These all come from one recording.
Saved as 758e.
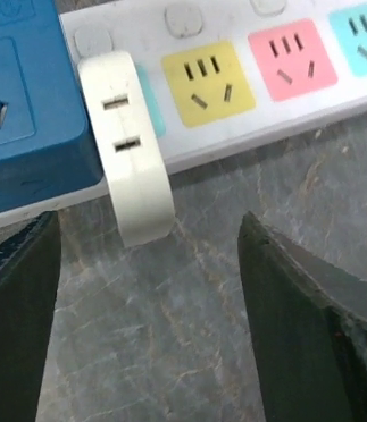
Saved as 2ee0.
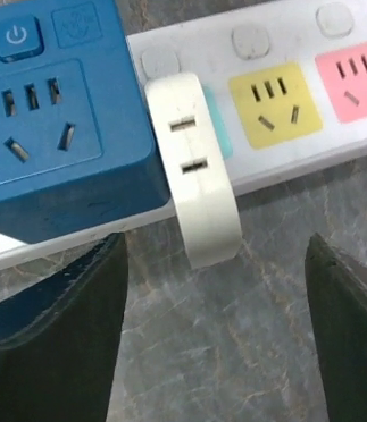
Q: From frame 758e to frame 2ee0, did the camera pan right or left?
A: left
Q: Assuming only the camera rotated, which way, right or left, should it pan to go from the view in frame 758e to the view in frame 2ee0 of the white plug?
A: left
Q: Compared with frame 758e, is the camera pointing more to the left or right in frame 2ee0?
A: left
